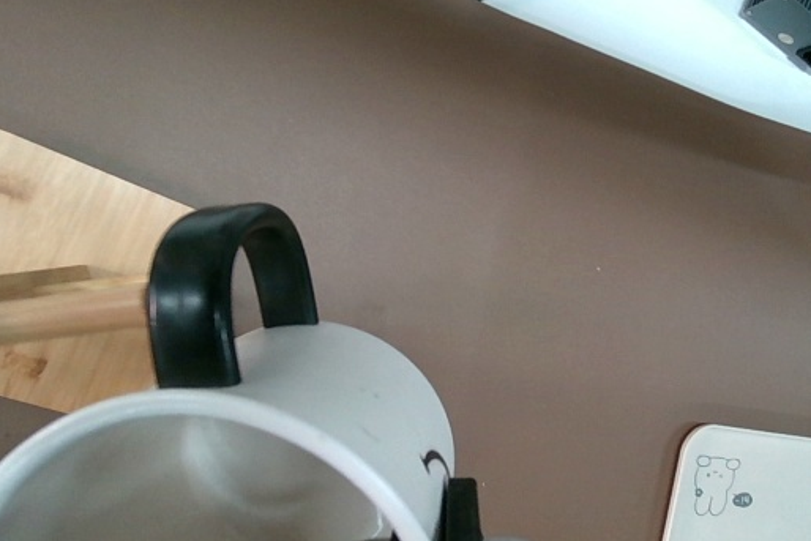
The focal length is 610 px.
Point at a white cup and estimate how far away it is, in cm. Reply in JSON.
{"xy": [156, 492], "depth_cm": 16.4}
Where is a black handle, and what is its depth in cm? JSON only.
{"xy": [191, 264], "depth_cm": 10.9}
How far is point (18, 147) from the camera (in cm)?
39.1
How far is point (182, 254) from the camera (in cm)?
11.0
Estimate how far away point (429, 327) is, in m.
0.512
